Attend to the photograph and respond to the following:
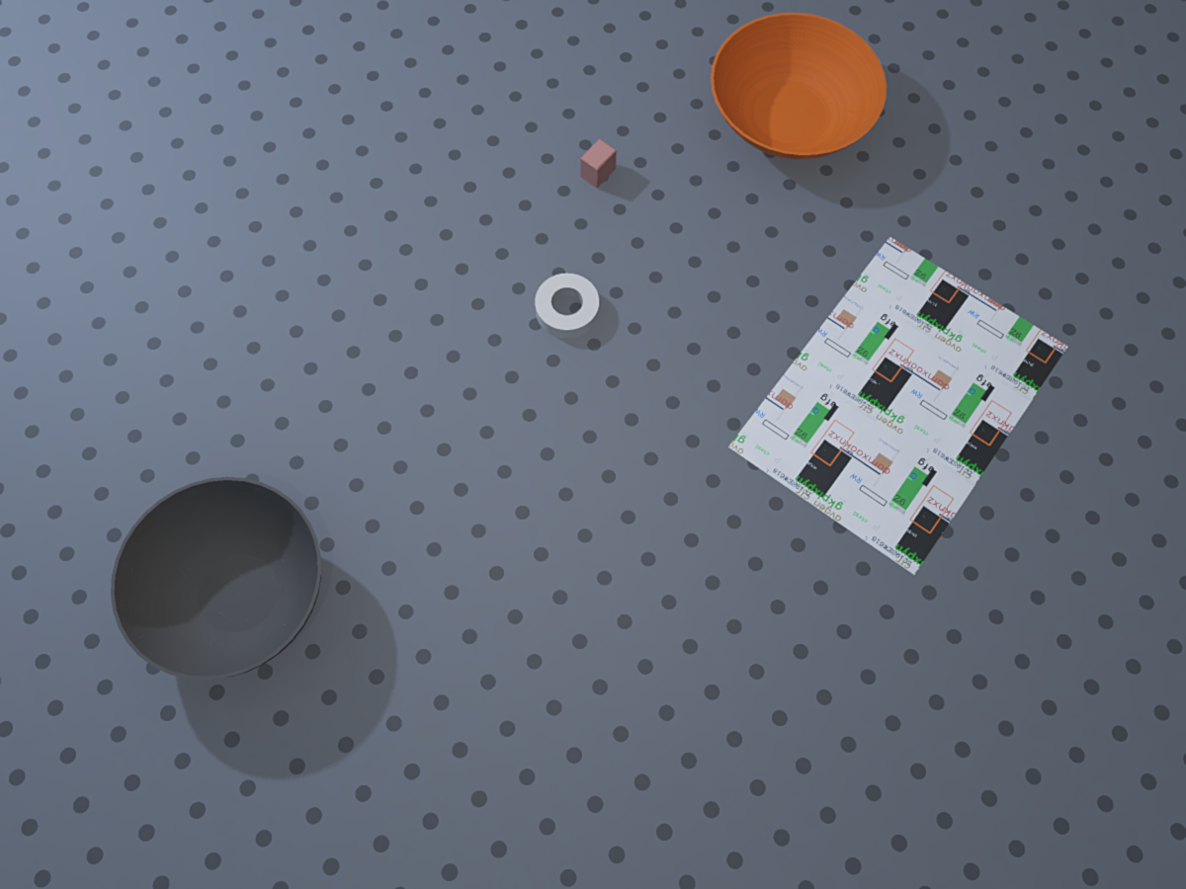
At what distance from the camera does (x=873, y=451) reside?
108.2cm

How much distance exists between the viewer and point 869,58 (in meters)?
1.19

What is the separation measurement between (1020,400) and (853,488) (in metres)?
0.20

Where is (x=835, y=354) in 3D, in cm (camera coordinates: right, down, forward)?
(24.3, -9.1, 112.0)

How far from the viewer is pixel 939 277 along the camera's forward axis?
115.3cm

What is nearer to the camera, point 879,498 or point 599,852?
point 599,852

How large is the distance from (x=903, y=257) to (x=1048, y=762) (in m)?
0.51

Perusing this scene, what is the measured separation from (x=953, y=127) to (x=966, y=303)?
0.714ft

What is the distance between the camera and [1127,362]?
44.07 inches

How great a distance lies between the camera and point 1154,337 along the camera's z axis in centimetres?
113.0

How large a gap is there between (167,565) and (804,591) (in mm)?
581

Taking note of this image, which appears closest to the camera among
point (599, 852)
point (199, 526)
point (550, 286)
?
point (599, 852)

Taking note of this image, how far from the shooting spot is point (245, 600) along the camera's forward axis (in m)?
1.02

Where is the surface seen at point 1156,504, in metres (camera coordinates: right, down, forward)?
(0.537, 0.057, 1.065)

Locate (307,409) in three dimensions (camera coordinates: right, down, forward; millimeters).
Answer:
(-279, -34, 1094)

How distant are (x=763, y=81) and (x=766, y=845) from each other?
79.5cm

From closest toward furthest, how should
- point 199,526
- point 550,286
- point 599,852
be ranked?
point 599,852 < point 199,526 < point 550,286

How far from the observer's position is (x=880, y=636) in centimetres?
101.6

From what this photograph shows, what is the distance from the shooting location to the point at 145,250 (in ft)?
3.80

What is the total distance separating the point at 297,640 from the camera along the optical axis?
1.01 metres

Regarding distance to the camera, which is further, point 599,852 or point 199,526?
point 199,526

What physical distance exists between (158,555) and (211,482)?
0.279ft
